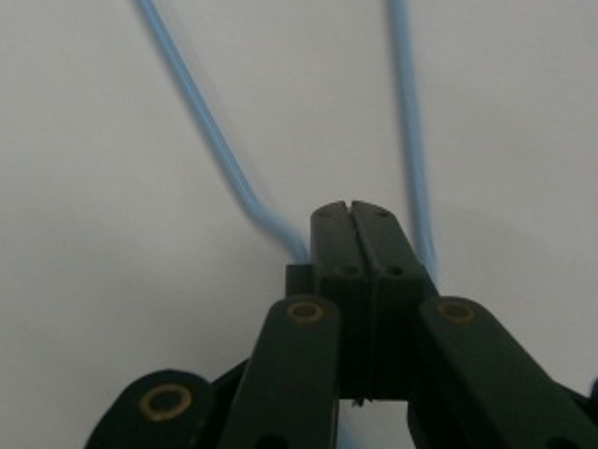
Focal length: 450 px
Prompt: What depth would a depth sensor at the camera report for the spot at pixel column 421, row 143? Answer in a sentence.
Response: The spot at pixel column 421, row 143 appears at a camera distance of 17.2 centimetres.

Prompt: Depth-wise, how much farther is the spot at pixel column 534, row 222 than the spot at pixel column 385, row 309? Answer in a sentence.
Response: Depth-wise, the spot at pixel column 534, row 222 exceeds the spot at pixel column 385, row 309 by 10.0 centimetres.

Prompt: Depth of the spot at pixel column 63, row 323 from the viewer? Answer in a sentence.
Response: The distance from the camera to the spot at pixel column 63, row 323 is 16.3 centimetres.

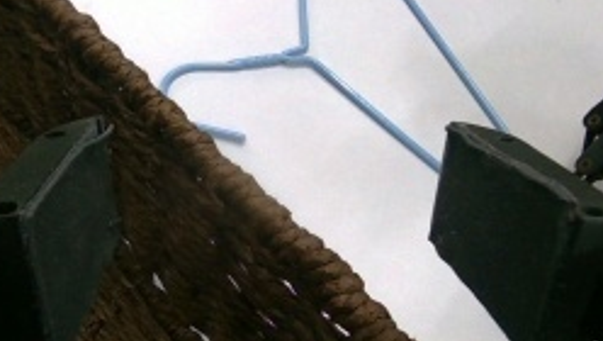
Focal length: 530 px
Prompt: What depth would a depth sensor at the camera report for the spot at pixel column 215, row 3? Answer in a sentence.
Response: The spot at pixel column 215, row 3 appears at a camera distance of 34.5 centimetres.

Prompt: Depth-wise, how much farther is the spot at pixel column 227, row 283 than the spot at pixel column 35, row 191? Answer in a sentence.
Response: Depth-wise, the spot at pixel column 227, row 283 exceeds the spot at pixel column 35, row 191 by 8.2 centimetres.

Prompt: Depth of the spot at pixel column 540, row 247 from the viewer? Answer in a sentence.
Response: The distance from the camera to the spot at pixel column 540, row 247 is 8.8 centimetres.

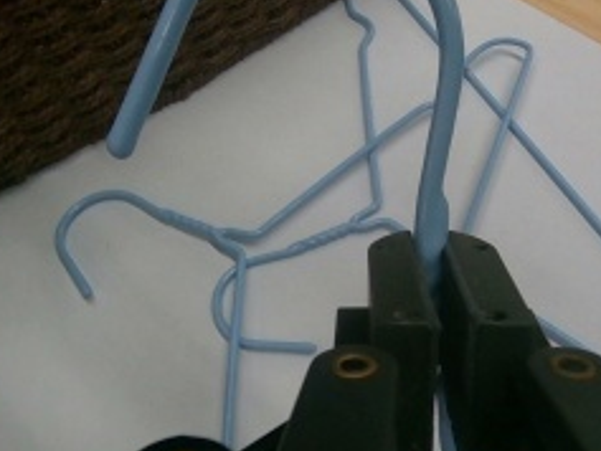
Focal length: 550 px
Prompt: What depth would a depth sensor at the camera report for the spot at pixel column 41, row 343? Answer in a sentence.
Response: The spot at pixel column 41, row 343 appears at a camera distance of 27.1 centimetres.

Prompt: Depth-wise, how much farther is the spot at pixel column 82, row 300 than the spot at pixel column 462, row 355? Answer in a sentence.
Response: Depth-wise, the spot at pixel column 82, row 300 exceeds the spot at pixel column 462, row 355 by 20.4 centimetres.

Prompt: Depth of the spot at pixel column 490, row 317 from the viewer? Answer in a sentence.
Response: The distance from the camera to the spot at pixel column 490, row 317 is 7.7 centimetres.

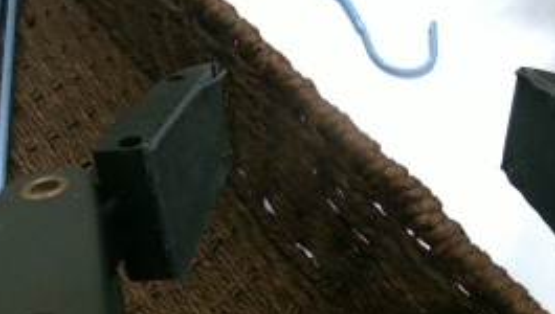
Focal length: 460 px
Prompt: What depth would a depth sensor at the camera report for the spot at pixel column 386, row 26? Answer in a sentence.
Response: The spot at pixel column 386, row 26 appears at a camera distance of 31.4 centimetres.

Prompt: Depth of the spot at pixel column 346, row 57 from the viewer? Answer in a sentence.
Response: The distance from the camera to the spot at pixel column 346, row 57 is 29.8 centimetres.

